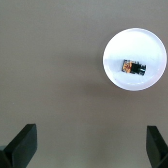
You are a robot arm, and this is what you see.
**left or right of the jaws: the orange switch located at x=133, y=68
Answer in JSON.**
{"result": "right"}

**By how much should the gripper move forward to bring its tips level with the orange switch located at x=133, y=68? Report lengths in mm. Answer in JSON.**
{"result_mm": 380}

